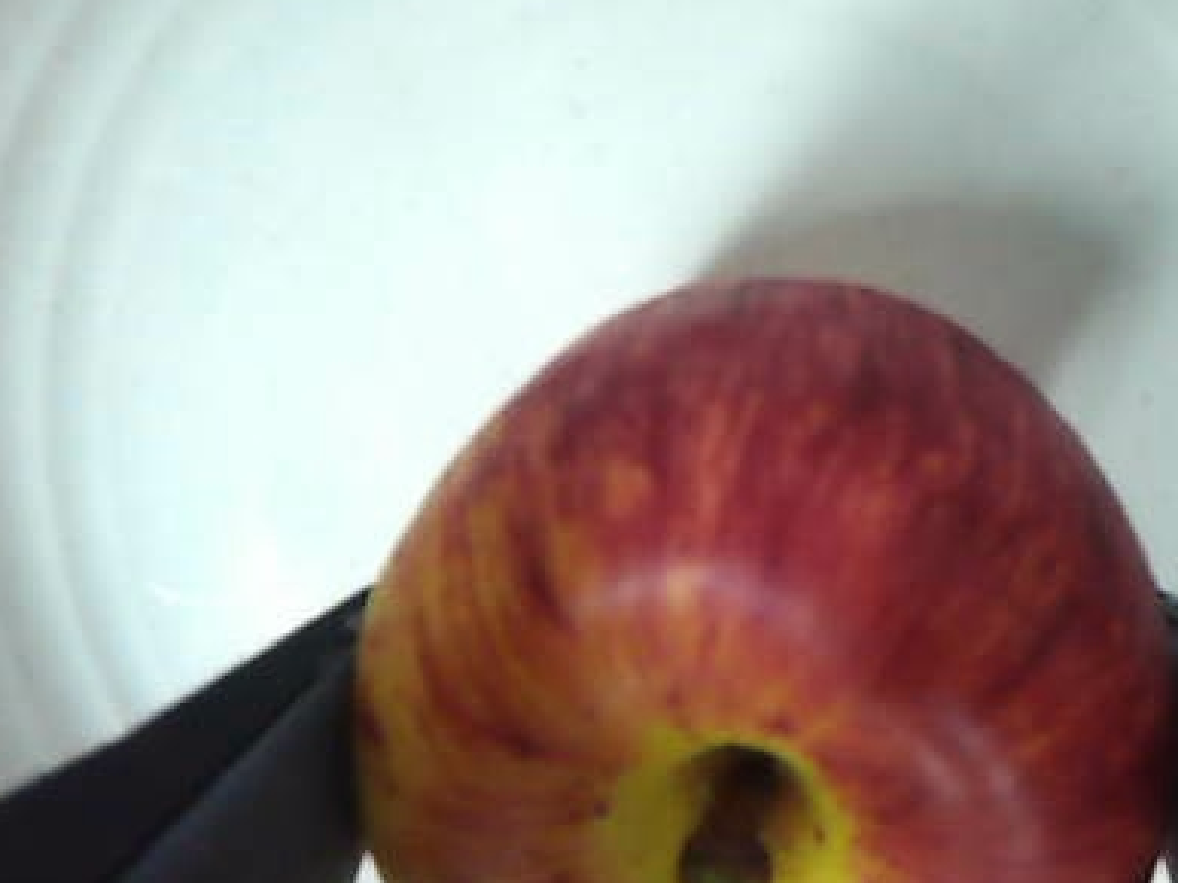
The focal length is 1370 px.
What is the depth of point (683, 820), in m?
0.10
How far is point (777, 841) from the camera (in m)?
0.10
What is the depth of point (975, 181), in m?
0.16
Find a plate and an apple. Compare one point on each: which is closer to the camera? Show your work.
Plate: pixel (375, 4), depth: about 15.5 cm
Apple: pixel (768, 643), depth: about 9.3 cm
Depths: 9.3 < 15.5
Closer: apple
